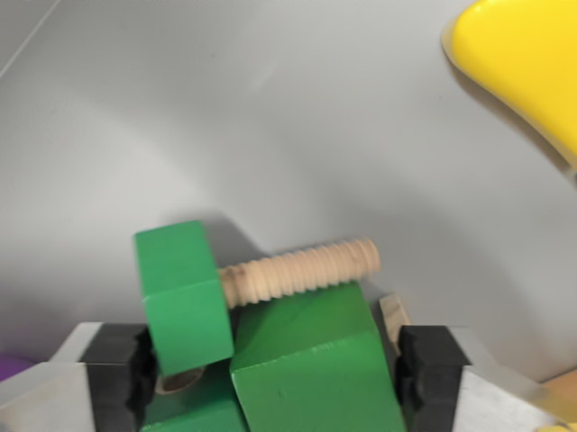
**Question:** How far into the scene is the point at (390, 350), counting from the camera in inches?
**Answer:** From the lens, the point at (390, 350) is about 4.8 inches away.

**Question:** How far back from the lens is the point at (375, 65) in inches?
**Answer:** From the lens, the point at (375, 65) is about 4.3 inches away.

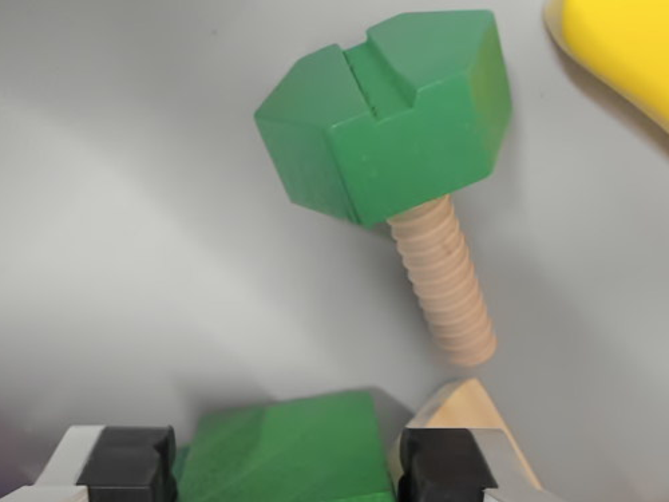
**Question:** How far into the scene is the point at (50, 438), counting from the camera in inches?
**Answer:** From the lens, the point at (50, 438) is about 5.1 inches away.

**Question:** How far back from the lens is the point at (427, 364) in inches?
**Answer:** From the lens, the point at (427, 364) is about 5.1 inches away.

